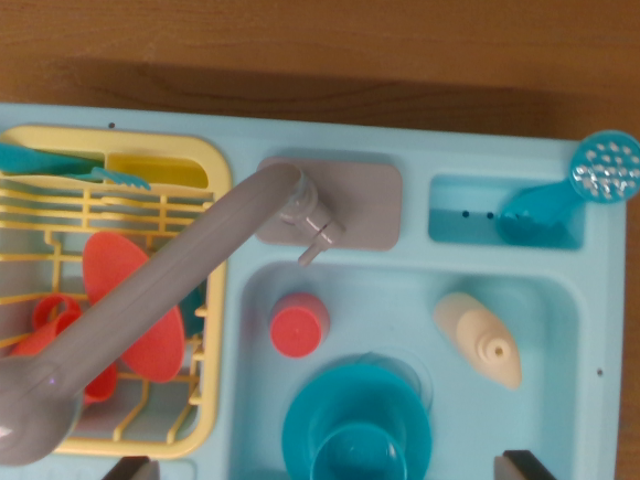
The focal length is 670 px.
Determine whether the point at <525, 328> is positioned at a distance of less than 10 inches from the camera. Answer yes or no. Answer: No.
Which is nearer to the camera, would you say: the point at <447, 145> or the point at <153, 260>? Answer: The point at <153, 260>.
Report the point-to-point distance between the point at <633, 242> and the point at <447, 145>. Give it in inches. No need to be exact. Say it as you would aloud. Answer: Eight inches.
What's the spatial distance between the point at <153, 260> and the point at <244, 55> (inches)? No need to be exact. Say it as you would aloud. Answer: Twelve inches.
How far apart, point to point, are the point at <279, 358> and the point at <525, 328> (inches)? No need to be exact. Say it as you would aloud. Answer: Seven inches.
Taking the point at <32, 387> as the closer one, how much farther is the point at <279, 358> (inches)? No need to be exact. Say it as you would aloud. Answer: Ten inches.
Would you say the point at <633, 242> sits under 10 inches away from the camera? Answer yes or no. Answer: No.
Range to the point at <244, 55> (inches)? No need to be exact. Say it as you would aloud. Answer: Nineteen inches.
